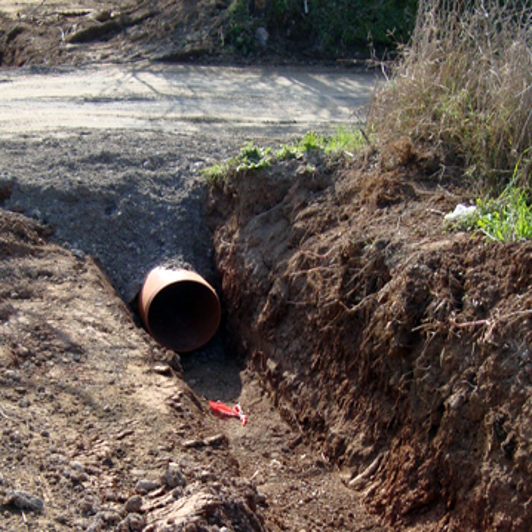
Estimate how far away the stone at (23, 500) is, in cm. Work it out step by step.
Endpoints: (2, 502), (44, 506)
Actual size ≈ 19.4 cm
Apparent size = √((44 - 2)² + (506 - 502)²) = 42 px
Focal length ≈ 750 px
Distance from the camera = focal length · actual size / apparent size = 750 · 19.4 / 42 = 346.4 cm
